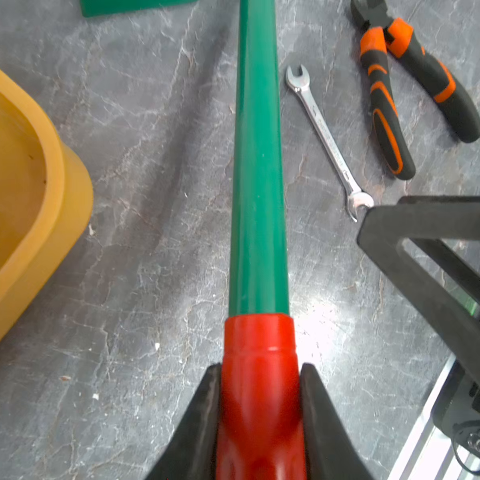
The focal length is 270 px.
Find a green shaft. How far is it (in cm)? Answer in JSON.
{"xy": [259, 166], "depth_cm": 10.8}
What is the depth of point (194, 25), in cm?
21.9
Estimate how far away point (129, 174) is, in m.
0.206
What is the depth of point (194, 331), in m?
0.208
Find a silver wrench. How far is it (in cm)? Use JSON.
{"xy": [327, 137], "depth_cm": 22.9}
